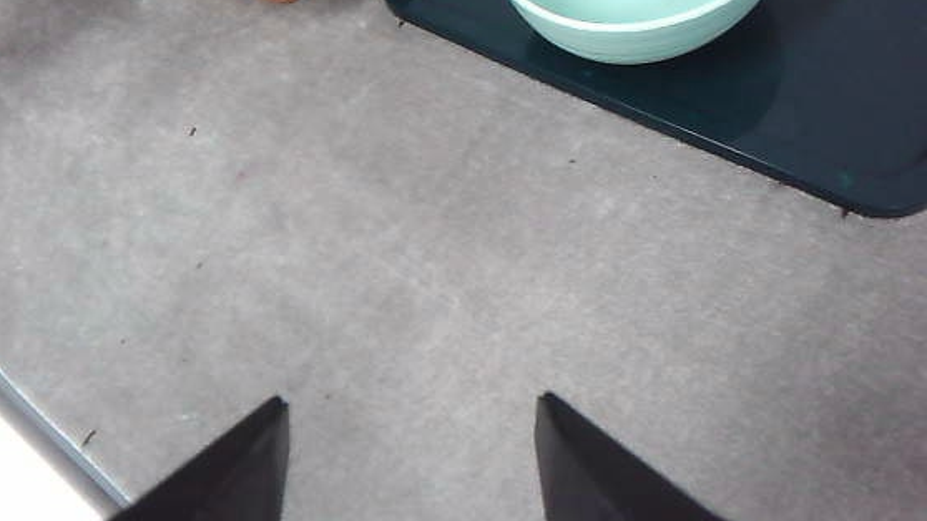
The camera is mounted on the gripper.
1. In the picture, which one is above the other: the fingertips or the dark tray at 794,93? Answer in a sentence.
In the picture, the dark tray at 794,93 is above the fingertips.
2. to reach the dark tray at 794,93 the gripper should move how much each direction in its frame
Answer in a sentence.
The hand-frame displacement from the fingertips to the dark tray at 794,93 is 15.2cm right, 1.9cm up and 19.3cm forward.
